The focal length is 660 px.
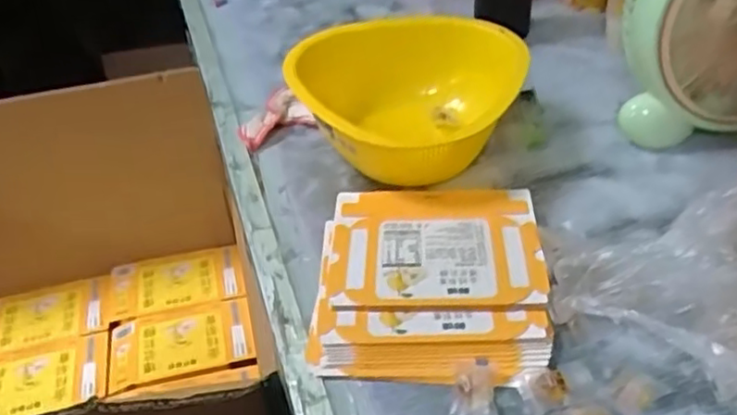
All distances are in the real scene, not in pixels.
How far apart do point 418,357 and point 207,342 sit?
394mm

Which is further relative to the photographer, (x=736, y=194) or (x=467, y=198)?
(x=467, y=198)

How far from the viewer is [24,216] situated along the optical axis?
32.33 inches

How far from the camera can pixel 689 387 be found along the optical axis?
460mm

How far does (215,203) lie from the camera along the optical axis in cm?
90.2

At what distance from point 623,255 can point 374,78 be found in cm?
35.4

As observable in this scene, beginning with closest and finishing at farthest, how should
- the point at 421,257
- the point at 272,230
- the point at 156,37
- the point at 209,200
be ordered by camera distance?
the point at 421,257 < the point at 272,230 < the point at 209,200 < the point at 156,37

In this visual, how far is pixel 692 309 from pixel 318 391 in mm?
254

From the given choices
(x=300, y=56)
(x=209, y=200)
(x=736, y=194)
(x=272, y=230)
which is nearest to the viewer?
(x=736, y=194)

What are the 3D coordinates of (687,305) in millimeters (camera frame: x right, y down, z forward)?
(202, 62, 421)

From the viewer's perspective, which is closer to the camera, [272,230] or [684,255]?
[684,255]

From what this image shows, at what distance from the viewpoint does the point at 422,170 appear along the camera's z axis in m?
0.617

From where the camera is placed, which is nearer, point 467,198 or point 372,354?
point 372,354

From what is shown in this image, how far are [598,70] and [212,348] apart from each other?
56.9 cm

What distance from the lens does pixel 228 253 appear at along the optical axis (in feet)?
3.026

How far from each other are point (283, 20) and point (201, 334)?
48.3 cm

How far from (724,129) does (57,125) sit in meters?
0.718

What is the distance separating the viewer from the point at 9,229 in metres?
0.823

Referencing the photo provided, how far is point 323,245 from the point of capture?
573 millimetres

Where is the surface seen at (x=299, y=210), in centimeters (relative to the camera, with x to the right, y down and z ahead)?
(-6.5, 0.3, 62.7)

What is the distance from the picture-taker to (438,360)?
1.560ft

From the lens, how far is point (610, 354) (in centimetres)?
48.4

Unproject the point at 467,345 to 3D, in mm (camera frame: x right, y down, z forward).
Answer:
(71, 100, 480)
